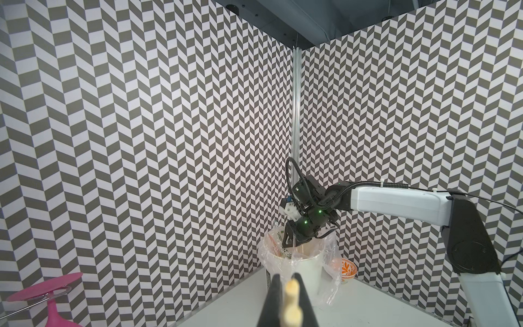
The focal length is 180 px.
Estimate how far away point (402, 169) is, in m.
0.635
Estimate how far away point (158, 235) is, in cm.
52.4
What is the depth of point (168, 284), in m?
0.558
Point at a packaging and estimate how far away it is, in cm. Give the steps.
Pixel: (313, 259)
Edges: (260, 261), (340, 271)
Size in pixels = √((340 − 260)² + (271 − 261)²) = 81 px
Real size ≈ 21.4 cm
Depth = focal length × real size ÷ size in pixels = 180 × 21.4 ÷ 81 = 47.6 cm
